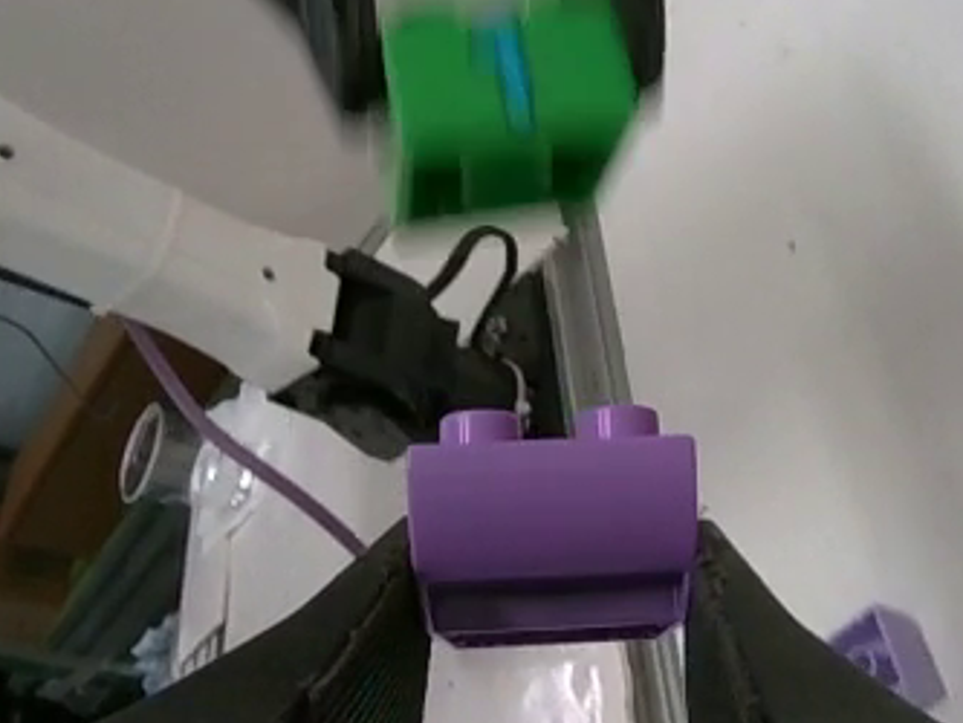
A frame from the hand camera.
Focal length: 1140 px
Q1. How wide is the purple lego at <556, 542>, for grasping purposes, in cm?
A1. 3.1 cm

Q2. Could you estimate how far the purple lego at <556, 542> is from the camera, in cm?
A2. 12.5 cm

